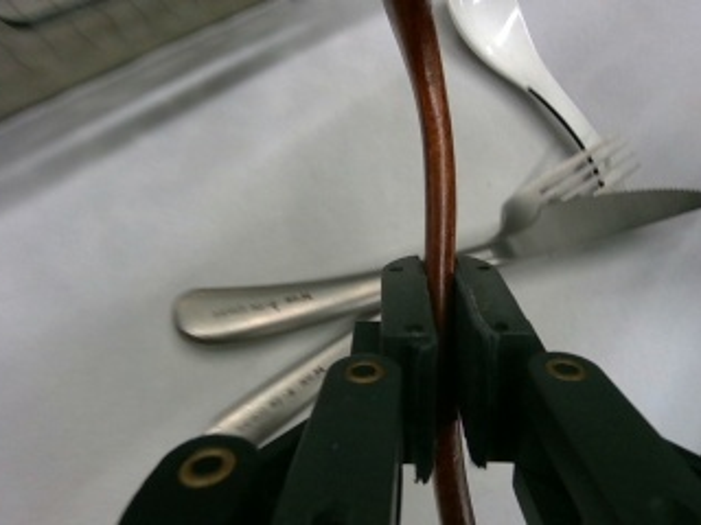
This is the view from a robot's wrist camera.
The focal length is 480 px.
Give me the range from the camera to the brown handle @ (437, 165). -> 9.1 cm
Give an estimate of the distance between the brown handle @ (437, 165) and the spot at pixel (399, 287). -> 2.5 cm
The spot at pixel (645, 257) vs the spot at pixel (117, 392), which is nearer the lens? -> the spot at pixel (117, 392)
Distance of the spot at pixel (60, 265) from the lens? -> 14.1 cm
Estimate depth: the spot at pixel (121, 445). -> 13.1 cm
